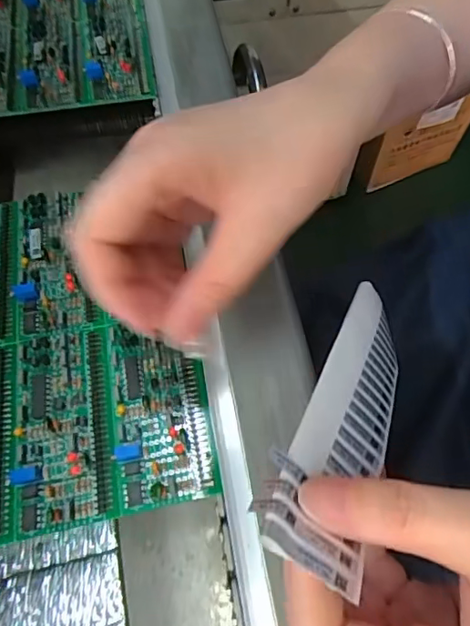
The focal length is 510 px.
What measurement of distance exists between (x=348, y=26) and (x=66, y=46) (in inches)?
21.05

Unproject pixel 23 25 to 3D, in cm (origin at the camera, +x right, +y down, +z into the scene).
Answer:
(-14.5, -19.7, 33.4)

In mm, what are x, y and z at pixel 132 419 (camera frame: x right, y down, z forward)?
(-44, 45, 229)

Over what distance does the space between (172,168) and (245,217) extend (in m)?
0.030

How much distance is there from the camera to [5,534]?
0.694 ft

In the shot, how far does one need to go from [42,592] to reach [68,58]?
31.2 cm

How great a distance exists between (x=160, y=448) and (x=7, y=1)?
1.070 feet

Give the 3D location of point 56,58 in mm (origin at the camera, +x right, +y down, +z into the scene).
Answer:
(-117, -166, 320)

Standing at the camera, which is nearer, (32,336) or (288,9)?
(32,336)

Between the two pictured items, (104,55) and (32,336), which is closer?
(32,336)

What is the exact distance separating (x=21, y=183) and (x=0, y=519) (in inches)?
11.56

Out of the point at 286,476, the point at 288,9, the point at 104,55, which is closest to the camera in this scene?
the point at 286,476

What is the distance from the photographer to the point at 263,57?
76.2cm

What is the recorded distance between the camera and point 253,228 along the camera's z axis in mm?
175

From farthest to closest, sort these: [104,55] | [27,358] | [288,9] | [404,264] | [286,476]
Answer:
[288,9]
[404,264]
[104,55]
[27,358]
[286,476]

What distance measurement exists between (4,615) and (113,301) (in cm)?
20.9

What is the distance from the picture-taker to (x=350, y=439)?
179mm

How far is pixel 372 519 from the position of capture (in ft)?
0.477

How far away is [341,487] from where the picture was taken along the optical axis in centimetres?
15.2

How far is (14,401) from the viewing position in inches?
9.15

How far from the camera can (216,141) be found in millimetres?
163

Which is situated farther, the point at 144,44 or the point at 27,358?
the point at 144,44

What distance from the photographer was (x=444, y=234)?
40.2cm
